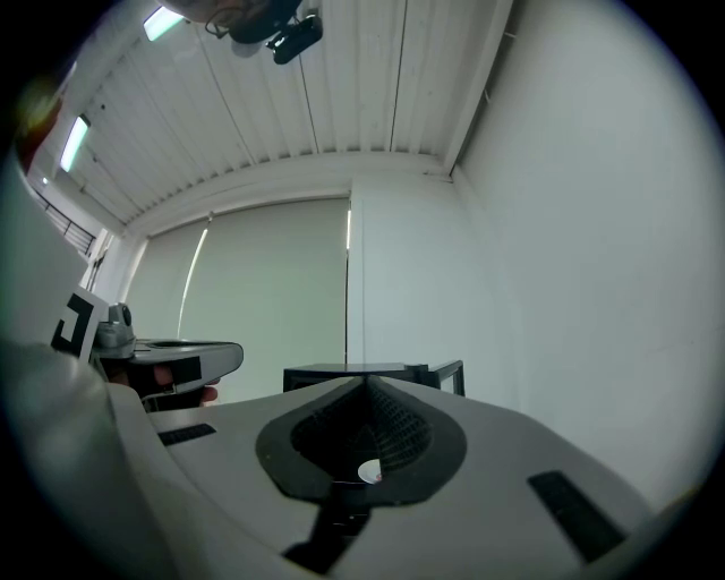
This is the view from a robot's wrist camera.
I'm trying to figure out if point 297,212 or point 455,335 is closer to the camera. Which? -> point 455,335
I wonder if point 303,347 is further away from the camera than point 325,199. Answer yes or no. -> no
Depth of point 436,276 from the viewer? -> 1.23 m
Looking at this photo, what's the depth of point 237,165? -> 1.58 m
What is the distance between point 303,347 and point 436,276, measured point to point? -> 1.16 m
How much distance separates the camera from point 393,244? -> 1.32 m
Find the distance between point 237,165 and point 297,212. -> 1.13 m
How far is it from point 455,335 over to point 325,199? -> 1.85 m
